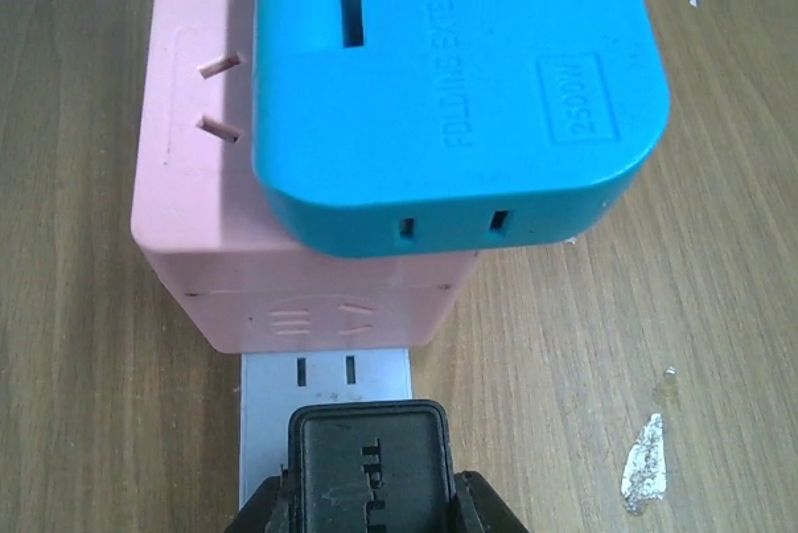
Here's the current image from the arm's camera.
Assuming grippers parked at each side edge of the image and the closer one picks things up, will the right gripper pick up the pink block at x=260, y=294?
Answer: No
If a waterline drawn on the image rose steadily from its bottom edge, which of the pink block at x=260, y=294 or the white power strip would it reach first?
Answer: The white power strip
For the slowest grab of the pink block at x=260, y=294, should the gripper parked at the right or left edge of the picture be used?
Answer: Right
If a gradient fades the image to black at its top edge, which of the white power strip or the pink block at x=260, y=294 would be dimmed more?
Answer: The pink block
